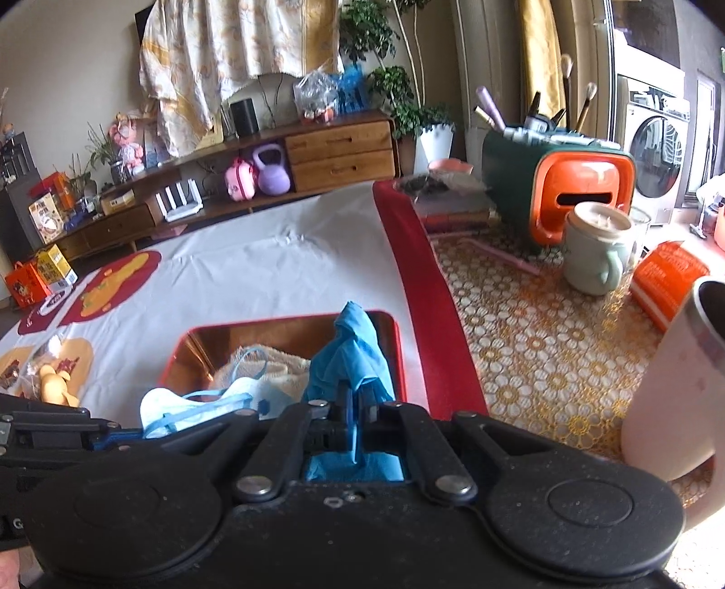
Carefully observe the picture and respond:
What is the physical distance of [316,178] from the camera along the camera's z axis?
158.0 cm

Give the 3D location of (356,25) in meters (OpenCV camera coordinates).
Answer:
(0.006, -1.294, 1.142)

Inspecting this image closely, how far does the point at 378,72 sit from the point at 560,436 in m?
1.775

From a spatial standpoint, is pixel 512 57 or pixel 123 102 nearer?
pixel 512 57

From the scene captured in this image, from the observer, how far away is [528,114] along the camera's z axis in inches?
14.03

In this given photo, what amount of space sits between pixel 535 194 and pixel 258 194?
1604 mm

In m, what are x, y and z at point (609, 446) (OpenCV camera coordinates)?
(0.197, 0.108, 0.191)

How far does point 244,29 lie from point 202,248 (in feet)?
4.868

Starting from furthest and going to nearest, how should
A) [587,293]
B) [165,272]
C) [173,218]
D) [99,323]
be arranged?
[173,218], [165,272], [99,323], [587,293]

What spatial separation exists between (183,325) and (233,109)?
166.1cm

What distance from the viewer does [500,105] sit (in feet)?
4.193

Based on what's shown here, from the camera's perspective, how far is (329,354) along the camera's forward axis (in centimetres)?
15.4

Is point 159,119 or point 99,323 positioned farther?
point 159,119

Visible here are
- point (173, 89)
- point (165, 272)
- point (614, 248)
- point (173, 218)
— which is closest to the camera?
point (614, 248)

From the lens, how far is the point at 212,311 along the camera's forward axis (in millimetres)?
400

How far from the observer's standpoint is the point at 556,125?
35.7 centimetres

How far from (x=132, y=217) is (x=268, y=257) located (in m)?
1.688

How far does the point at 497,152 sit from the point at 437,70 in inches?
56.79

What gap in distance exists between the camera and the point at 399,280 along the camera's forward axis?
0.365 m

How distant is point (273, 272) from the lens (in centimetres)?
44.5

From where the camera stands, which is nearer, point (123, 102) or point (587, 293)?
point (587, 293)

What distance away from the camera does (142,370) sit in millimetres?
333

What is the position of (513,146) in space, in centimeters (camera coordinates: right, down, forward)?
(19.0, -19.5, 34.1)
